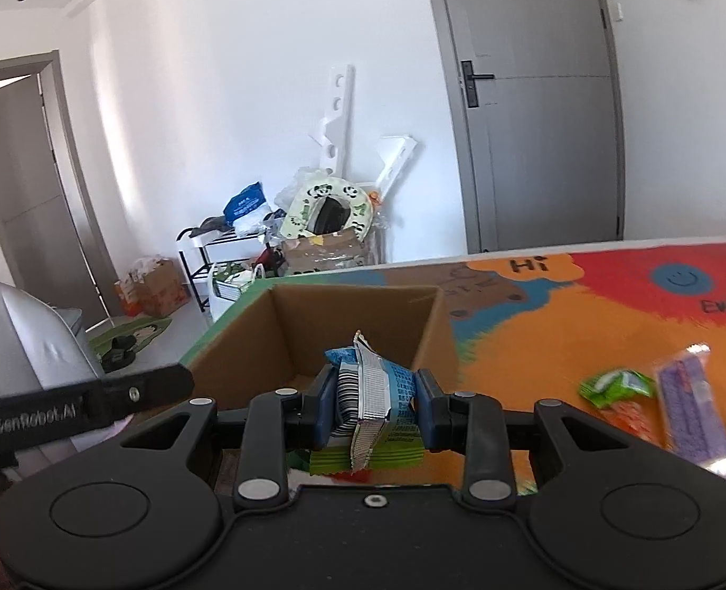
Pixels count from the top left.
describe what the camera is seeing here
A black gripper holds a blue and green packet by an open cardboard box on a colorful table, with more packets to the right and a white-walled room with grey doors behind.
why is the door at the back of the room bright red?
it isn't red, it's grey
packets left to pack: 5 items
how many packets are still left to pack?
There are 5 items left to pack.
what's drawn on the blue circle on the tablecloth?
a smiley face
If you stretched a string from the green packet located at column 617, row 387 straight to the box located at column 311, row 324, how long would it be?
Roughly 25.9 centimeters in a straight line.
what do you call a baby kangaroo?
a joey
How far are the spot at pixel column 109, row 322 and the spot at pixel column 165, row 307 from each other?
Looks like 60.8 centimeters.
